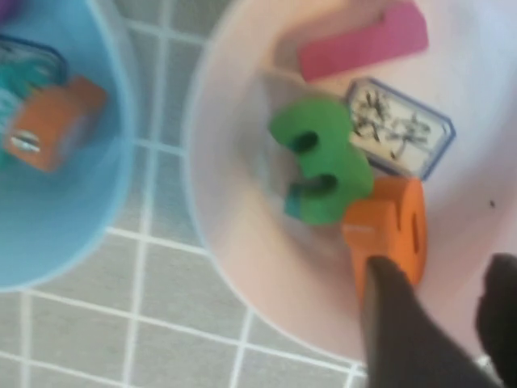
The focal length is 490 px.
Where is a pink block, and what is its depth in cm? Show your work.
Position in the image: (363, 41)
Endpoints: (298, 58), (426, 21)
Apparent span = sqrt((426 - 298)^2 + (58 - 21)^2) = 133 px
Actual span ≈ 3.8 cm
Depth = focal length * actual span / apparent span = 490 * 3.8 / 133 = 14.0 cm
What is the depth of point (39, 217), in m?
0.182
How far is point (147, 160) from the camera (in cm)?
18.7
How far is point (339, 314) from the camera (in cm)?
16.6
